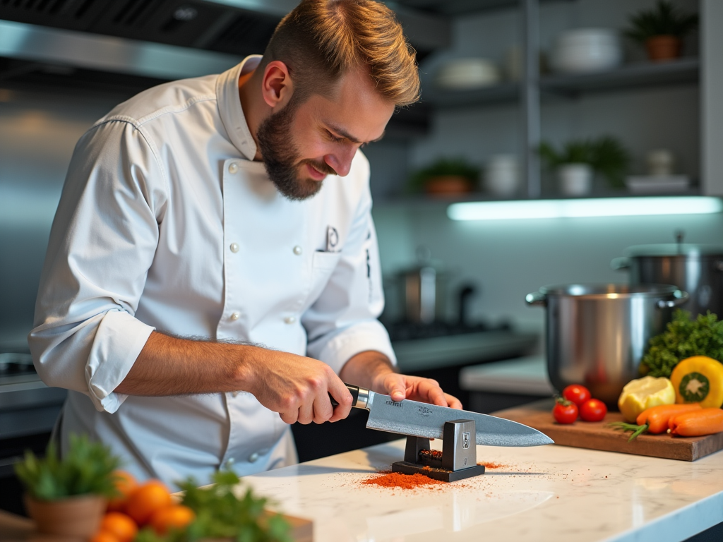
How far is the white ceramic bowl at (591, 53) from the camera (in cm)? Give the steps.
Opposite edges: (551, 52), (622, 51)
Physical span ≈ 26.9 cm
Span in pixels = √((622 − 551)² + (52 − 51)²) = 71 px
Focal length ≈ 800 px
Distance = focal length × physical span ÷ span in pixels = 800 × 26.9 ÷ 71 = 303.1 cm
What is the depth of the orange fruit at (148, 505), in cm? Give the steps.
Opposite edges: (129, 515), (166, 486)
Physical span ≈ 4.4 cm
Span in pixels = √((166 − 129)² + (515 − 486)²) = 47 px
Distance = focal length × physical span ÷ span in pixels = 800 × 4.4 ÷ 47 = 74.9 cm
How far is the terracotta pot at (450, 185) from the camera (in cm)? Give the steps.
Opposite edges: (424, 185), (470, 185)
Physical span ≈ 19.5 cm
Span in pixels = 470 − 424 = 46 px
Distance = focal length × physical span ÷ span in pixels = 800 × 19.5 ÷ 46 = 339.1 cm
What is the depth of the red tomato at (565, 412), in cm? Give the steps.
Opposite edges: (562, 397), (562, 424)
Physical span ≈ 5.2 cm
Span in pixels = 424 − 397 = 27 px
Distance = focal length × physical span ÷ span in pixels = 800 × 5.2 ÷ 27 = 154.1 cm
